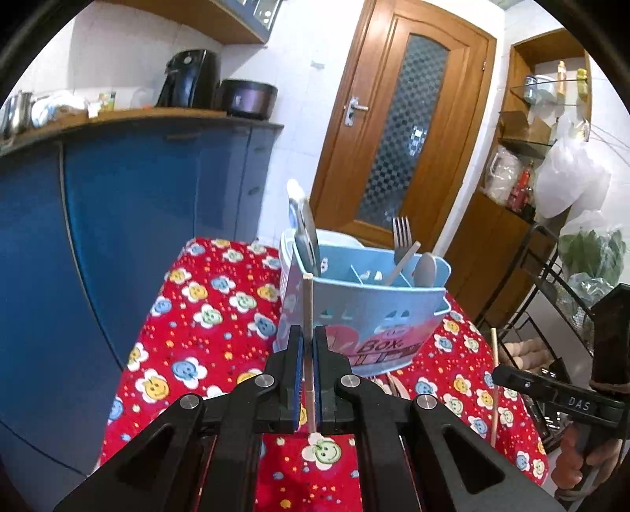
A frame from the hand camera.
The depth of the spot at pixel (372, 260) is 26 cm.
Along the camera's viewing axis, the spot at pixel (230, 226) is 113 cm out.
As the crow flies, the spot at pixel (424, 405) to the spot at pixel (230, 226) is 118 cm.
In this photo, of the spot at pixel (172, 320) and the spot at pixel (176, 243), the one closer to the camera is the spot at pixel (172, 320).
The depth of the spot at pixel (185, 200) is 67 cm.
